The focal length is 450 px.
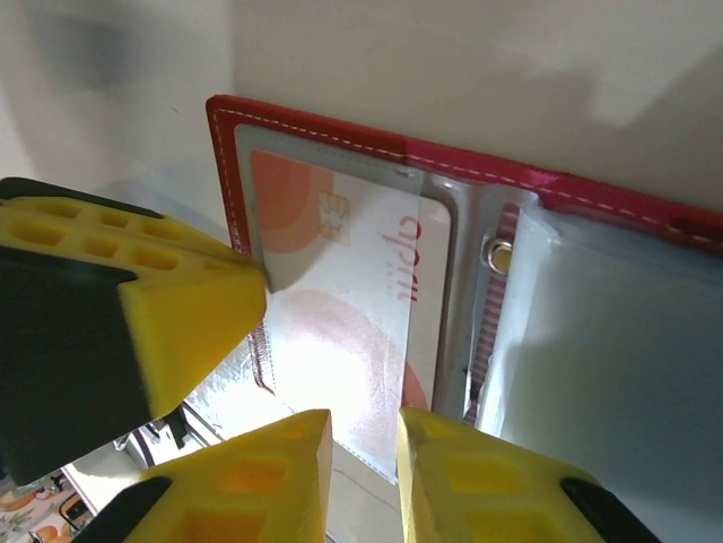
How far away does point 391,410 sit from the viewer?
0.371 feet

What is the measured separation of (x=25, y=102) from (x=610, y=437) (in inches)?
10.73

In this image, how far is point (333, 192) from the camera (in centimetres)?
9.3

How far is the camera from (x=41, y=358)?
0.089m

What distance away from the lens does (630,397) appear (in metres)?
0.067

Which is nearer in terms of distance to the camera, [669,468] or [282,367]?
[669,468]

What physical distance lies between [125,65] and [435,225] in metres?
0.116

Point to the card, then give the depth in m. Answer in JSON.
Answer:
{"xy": [349, 283], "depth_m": 0.101}

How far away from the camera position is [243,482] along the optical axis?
7.2 cm

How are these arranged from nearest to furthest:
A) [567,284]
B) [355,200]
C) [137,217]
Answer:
[567,284] → [355,200] → [137,217]

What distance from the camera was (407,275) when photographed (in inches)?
3.47

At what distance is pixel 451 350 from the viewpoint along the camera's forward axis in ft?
0.294

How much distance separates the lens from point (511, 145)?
0.224 ft

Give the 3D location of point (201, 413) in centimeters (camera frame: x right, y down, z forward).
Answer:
(-9.4, 8.4, 26.3)

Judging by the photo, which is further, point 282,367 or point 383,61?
point 282,367

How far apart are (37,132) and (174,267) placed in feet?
0.589

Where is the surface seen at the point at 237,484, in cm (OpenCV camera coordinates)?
(-2.0, 3.5, 7.2)

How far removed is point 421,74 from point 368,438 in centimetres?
9.8
